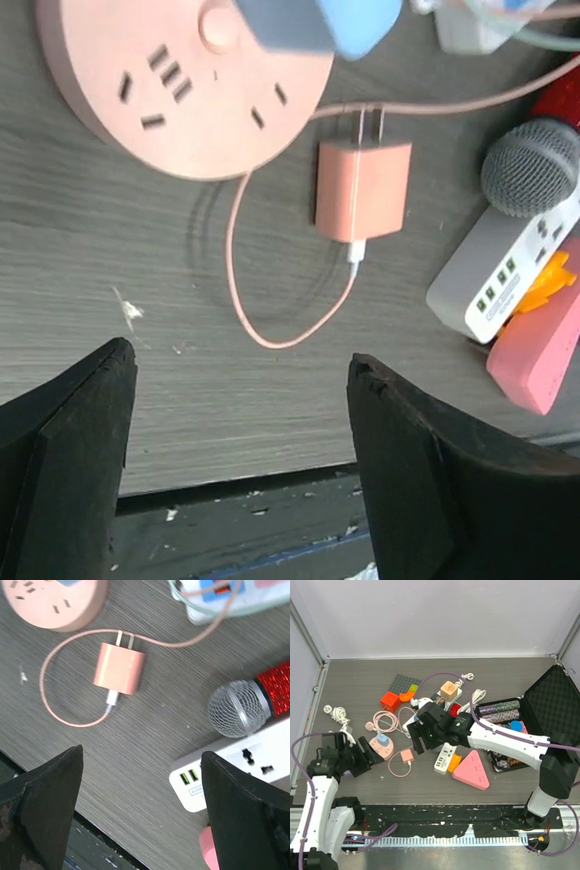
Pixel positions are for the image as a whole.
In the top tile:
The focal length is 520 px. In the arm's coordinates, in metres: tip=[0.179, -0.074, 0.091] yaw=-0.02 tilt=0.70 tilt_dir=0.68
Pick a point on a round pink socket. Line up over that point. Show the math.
Round pink socket: at (182, 79)
Going straight down, the gripper lands at: (128, 259)
Offset right in the picture: about 0.013 m
Offset up in the picture: about 0.070 m
Picture right, in the arm's axes = (cos(yaw), sin(yaw)) = (cos(-0.02), sin(-0.02)) = (1.000, -0.020)
Picture up, in the arm's axes = (-sin(yaw), cos(yaw)) = (0.020, 1.000)
Move = offset right * picture right + offset up * picture up = 0.013 * (1.000, -0.020) + 0.070 * (0.020, 1.000) = (0.014, 0.070) m
New position = tip + move = (0.179, -0.074) + (0.014, 0.070) = (0.193, -0.004) m
Distance to move = sqrt(0.014^2 + 0.070^2) = 0.071 m
Lined up to begin with (within 0.02 m)? 0.071 >= 0.02, so no
